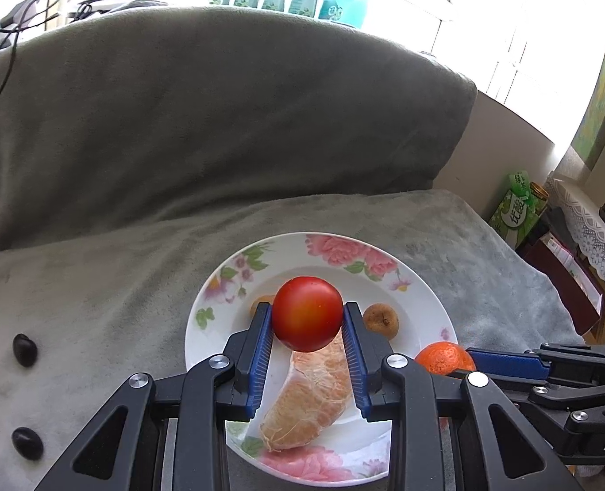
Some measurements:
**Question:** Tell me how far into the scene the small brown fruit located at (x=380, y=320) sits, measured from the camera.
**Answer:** approximately 7.0 inches

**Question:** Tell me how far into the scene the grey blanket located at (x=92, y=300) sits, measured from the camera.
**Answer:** approximately 6.4 inches

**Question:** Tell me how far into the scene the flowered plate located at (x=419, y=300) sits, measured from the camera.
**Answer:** approximately 7.8 inches

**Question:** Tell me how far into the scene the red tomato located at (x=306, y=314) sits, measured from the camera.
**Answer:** approximately 4.2 inches

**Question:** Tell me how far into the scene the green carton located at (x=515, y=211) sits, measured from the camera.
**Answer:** approximately 21.8 inches

